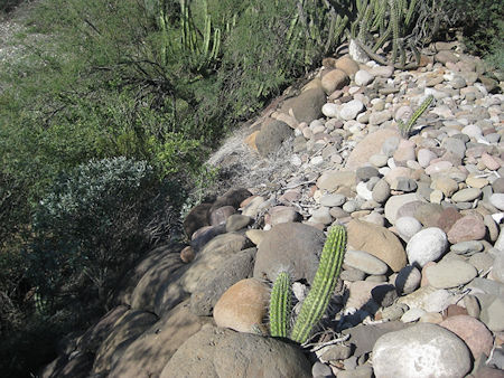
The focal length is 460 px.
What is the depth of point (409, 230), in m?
3.79
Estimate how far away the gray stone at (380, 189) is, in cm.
419.1
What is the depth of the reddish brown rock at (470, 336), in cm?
268.3
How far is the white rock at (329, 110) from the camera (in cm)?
628.9
